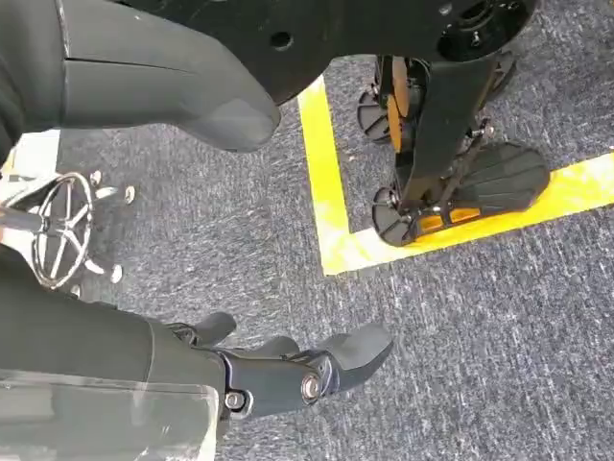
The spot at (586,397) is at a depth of 57 cm.
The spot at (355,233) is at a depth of 79 cm.
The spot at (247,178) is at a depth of 95 cm.
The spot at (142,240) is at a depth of 110 cm.
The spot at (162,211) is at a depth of 108 cm.
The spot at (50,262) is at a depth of 127 cm.
